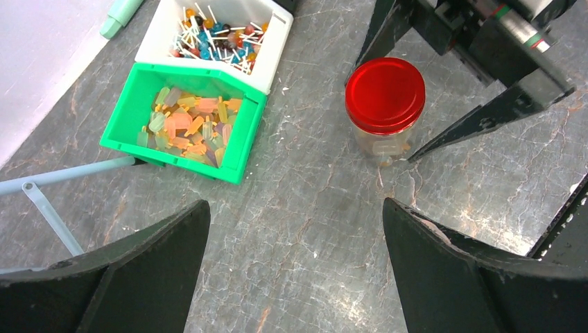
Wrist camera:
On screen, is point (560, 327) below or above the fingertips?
below

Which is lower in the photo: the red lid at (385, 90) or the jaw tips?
the jaw tips

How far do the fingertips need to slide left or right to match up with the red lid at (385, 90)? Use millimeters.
right: 72mm

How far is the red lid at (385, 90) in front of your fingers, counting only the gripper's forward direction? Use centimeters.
around 11.9cm

